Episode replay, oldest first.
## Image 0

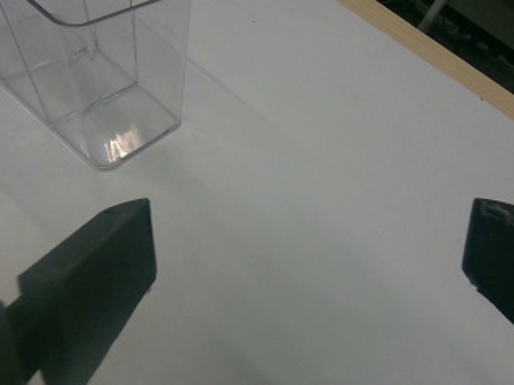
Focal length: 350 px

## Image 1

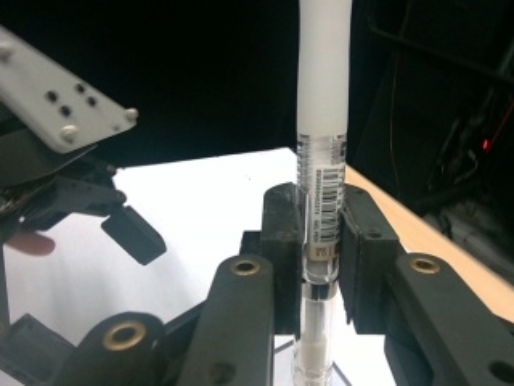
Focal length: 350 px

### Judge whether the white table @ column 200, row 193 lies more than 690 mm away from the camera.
No.

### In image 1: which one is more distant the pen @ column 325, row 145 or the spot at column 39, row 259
The spot at column 39, row 259 is the farther one.

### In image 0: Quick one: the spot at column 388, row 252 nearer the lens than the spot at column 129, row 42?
No.

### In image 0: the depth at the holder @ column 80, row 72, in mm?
Roughly 136 mm from the viewpoint.

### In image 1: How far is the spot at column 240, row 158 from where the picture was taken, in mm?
Maybe 511 mm.

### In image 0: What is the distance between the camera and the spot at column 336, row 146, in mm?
243 mm from the camera.

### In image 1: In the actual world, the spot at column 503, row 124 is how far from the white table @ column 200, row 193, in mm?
Roughly 2178 mm.

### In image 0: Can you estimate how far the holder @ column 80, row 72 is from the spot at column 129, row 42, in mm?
Just about 23 mm.

